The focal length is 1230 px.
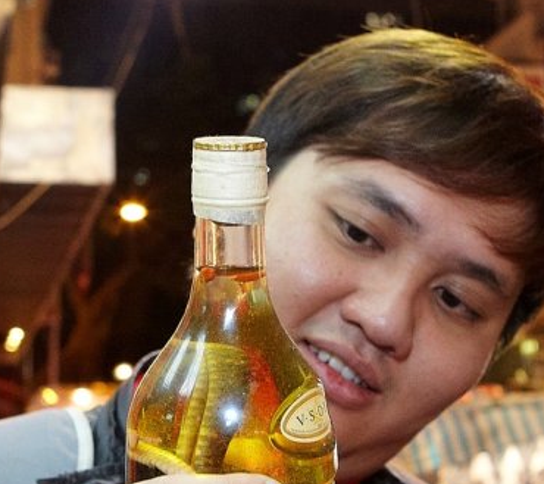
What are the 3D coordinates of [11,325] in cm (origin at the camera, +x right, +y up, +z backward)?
(-440, -142, -2087)

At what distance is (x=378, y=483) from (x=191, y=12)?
32.5 m

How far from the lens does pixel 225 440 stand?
1.45 m

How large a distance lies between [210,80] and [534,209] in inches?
965

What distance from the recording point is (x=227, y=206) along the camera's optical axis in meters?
1.44

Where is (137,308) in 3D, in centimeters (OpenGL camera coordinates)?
(-285, -141, -2611)

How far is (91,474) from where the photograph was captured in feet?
6.80

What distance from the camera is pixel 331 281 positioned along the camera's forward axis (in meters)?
2.26

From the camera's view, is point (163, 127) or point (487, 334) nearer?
point (487, 334)

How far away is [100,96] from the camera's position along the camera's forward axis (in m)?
11.0

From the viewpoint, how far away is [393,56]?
256cm

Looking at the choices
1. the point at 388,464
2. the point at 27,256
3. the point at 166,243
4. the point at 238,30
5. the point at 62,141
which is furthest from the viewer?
the point at 238,30

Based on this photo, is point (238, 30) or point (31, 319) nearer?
point (31, 319)

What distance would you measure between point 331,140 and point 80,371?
95.8 feet

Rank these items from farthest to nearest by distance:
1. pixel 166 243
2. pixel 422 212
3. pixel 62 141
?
1. pixel 166 243
2. pixel 62 141
3. pixel 422 212

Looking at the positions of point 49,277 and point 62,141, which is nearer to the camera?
point 62,141

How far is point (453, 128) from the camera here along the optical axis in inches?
95.8

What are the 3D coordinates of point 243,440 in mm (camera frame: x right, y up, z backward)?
(-34, -235, -1447)

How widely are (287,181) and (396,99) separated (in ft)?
0.90

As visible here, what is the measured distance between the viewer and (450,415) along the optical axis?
43.4ft

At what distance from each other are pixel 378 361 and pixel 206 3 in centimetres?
3346

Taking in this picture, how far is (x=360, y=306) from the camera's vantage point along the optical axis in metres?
2.22

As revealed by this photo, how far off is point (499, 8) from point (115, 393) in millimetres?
29490
